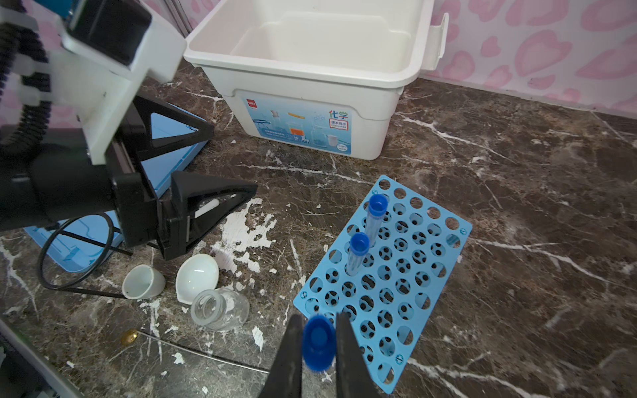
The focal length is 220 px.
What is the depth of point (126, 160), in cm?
15.0
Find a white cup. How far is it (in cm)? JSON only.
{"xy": [142, 282], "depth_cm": 32.1}
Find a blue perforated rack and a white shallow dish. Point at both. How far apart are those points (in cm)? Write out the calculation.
Blue perforated rack: at (444, 241), depth ≈ 26.9 cm
White shallow dish: at (196, 276), depth ≈ 32.7 cm
Gap in the image plane ≈ 33.6 cm
Depth gap = 32.7 - 26.9 = 5.8 cm
Distance = sqrt(gap in the image plane^2 + depth gap^2) = sqrt(33.6^2 + 5.8^2) = 34.1 cm
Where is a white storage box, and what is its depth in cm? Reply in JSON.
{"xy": [310, 89], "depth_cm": 29.2}
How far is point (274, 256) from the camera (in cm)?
34.3
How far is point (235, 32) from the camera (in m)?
0.390
